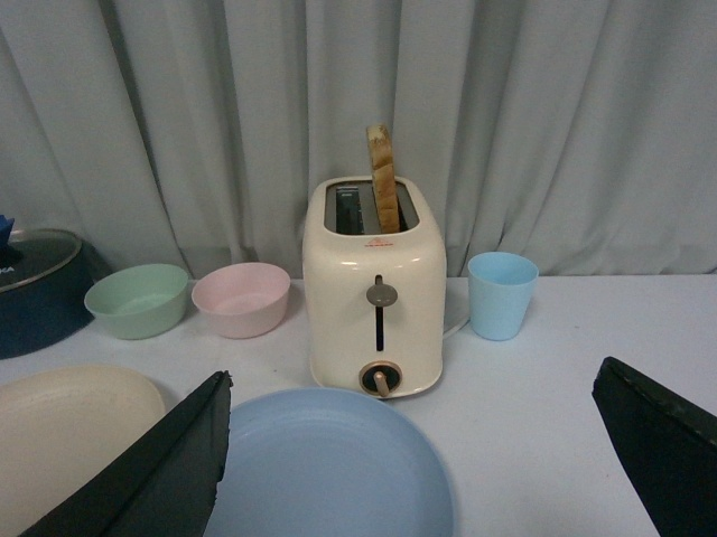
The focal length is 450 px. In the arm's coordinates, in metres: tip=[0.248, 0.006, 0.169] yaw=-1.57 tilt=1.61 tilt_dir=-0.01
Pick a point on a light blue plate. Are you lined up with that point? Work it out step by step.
Light blue plate: at (331, 470)
Spot straight below the gripper: below the picture
Offset right in the picture ≈ -0.038 m
Offset up in the picture ≈ 0.172 m
Picture right, in the arm's axes = (cos(yaw), sin(yaw)) = (cos(-1.57), sin(-1.57)) = (0.001, -1.000)
Picture up, in the arm's axes = (-sin(yaw), cos(yaw)) = (1.000, 0.001)
Move = offset right · picture right + offset up · picture up = -0.038 · (0.001, -1.000) + 0.172 · (1.000, 0.001) = (0.172, 0.038) m
Target = tip + move = (0.248, 0.006) + (0.172, 0.038) = (0.420, 0.044) m
Distance to move = √(0.172² + 0.038²) = 0.176 m
Lined up (within 0.02 m)? 0.176 ≥ 0.02, so no
